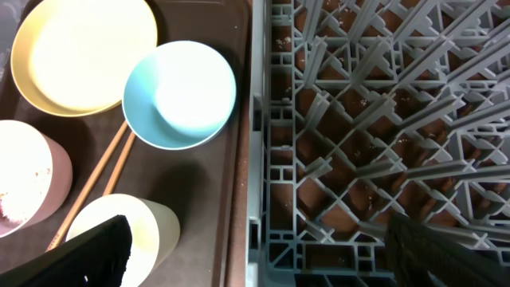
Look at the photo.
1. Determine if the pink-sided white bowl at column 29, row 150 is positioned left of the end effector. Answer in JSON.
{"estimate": true}
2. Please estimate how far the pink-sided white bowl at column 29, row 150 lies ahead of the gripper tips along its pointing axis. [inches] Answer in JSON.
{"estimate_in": 6.8}
